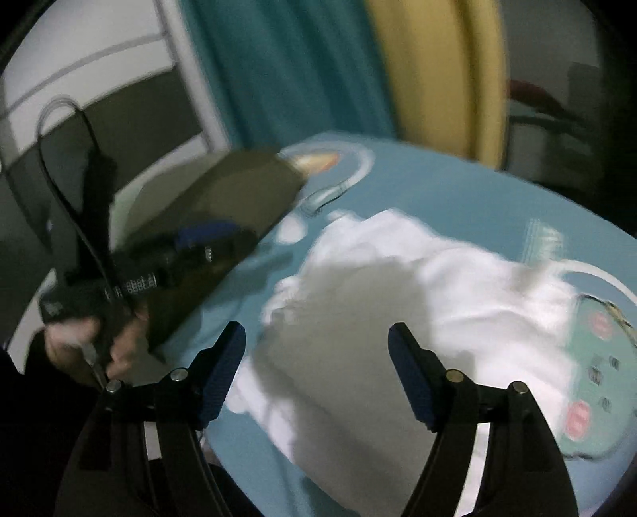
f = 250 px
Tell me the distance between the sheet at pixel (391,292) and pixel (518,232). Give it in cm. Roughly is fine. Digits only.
21
